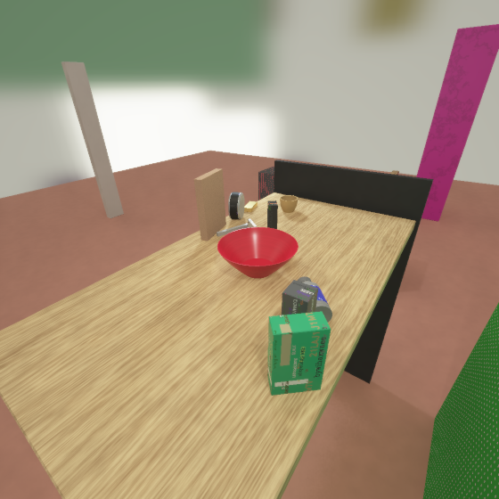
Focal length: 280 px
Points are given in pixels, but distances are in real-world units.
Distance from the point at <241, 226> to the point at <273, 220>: 4in
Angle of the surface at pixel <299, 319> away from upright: 90 degrees
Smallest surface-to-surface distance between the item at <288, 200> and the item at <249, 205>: 3in
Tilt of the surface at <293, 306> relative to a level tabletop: 90 degrees
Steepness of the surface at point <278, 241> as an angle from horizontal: 53 degrees
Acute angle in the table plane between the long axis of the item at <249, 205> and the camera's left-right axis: 71 degrees
